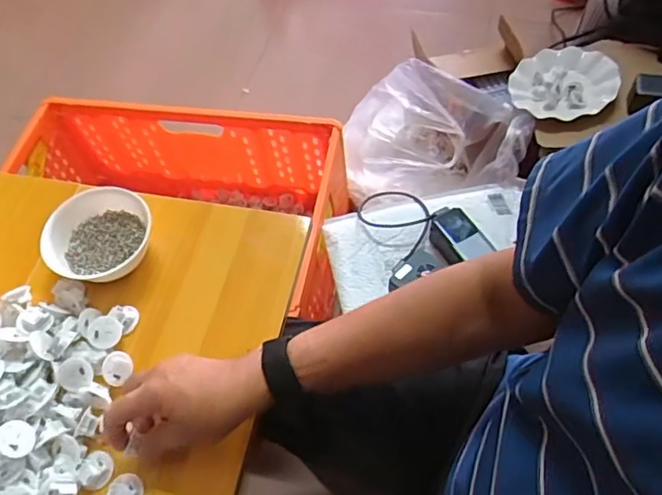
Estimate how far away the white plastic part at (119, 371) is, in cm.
56.3
